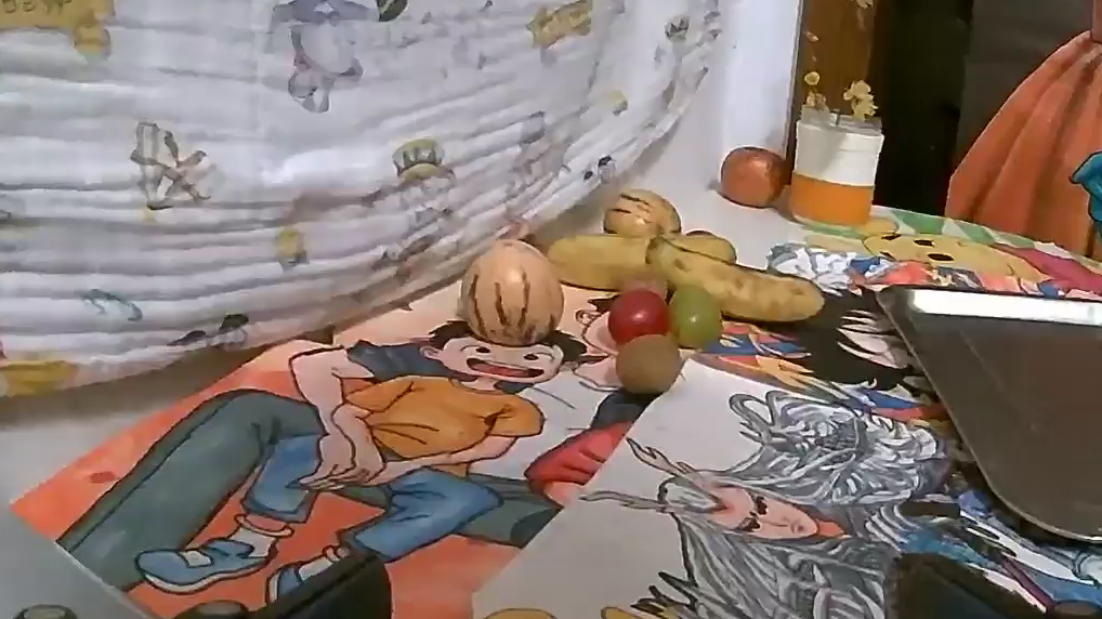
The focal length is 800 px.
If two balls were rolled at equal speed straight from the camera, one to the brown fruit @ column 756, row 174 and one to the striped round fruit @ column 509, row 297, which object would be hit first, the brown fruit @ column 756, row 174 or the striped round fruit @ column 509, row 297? The striped round fruit
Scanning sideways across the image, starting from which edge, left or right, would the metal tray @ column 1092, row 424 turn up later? Left
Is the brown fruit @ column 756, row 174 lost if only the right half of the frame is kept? No
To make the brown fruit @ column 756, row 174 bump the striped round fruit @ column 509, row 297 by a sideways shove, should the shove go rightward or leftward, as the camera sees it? Leftward
